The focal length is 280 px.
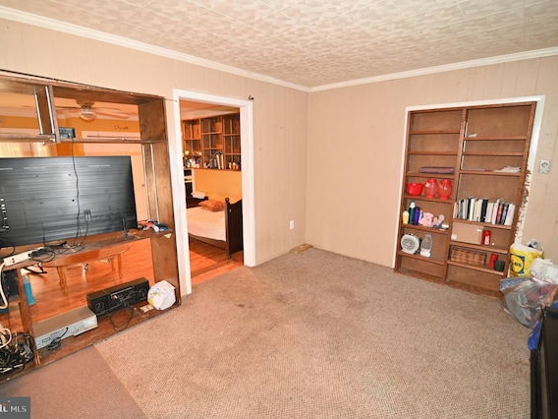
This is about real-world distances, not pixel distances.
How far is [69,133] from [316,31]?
210cm

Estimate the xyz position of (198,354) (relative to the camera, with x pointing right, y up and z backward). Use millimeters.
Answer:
(-636, -1150, -2212)

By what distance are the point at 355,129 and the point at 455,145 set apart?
1.24 metres

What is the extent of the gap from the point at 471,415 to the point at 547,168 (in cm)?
246

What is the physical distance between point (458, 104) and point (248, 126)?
2454 millimetres

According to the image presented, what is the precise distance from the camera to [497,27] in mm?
2165

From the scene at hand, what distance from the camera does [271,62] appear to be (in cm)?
305

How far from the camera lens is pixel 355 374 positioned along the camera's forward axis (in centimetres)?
201

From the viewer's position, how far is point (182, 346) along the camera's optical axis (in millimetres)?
2301

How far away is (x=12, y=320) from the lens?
2.71 metres

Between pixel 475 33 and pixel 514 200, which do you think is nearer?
pixel 475 33

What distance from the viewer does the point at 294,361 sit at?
2140mm

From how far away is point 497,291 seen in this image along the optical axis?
3.17m

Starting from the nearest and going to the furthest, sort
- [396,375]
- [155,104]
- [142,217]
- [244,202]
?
[396,375]
[155,104]
[244,202]
[142,217]

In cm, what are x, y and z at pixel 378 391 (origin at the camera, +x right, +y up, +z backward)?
(66, -121, -186)

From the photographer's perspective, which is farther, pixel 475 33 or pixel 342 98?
pixel 342 98

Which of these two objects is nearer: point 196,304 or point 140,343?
point 140,343

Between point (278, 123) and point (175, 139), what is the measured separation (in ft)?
5.39

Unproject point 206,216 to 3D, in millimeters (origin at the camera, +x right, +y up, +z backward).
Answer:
(-1321, -135, -5096)

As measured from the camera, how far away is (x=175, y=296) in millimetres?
2885

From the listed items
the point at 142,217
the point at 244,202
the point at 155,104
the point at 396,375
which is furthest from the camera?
the point at 142,217

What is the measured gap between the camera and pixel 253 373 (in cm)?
202

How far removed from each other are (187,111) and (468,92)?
5.35 metres
